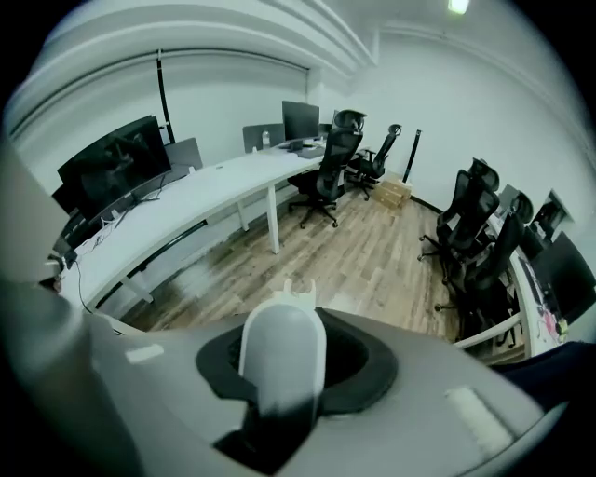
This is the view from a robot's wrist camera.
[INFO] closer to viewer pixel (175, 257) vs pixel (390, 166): pixel (175, 257)
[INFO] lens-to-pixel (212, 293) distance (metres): 1.02
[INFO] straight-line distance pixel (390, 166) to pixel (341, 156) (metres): 1.78
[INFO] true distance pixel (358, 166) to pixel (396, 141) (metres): 0.92
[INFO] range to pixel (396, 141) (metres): 1.83
